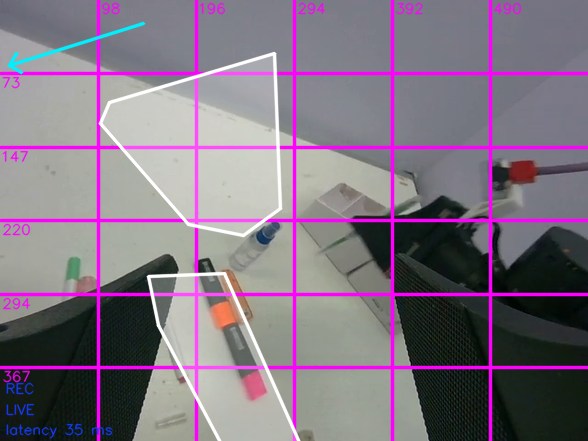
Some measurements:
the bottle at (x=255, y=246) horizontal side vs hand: Left
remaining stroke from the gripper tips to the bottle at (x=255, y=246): 24 centimeters
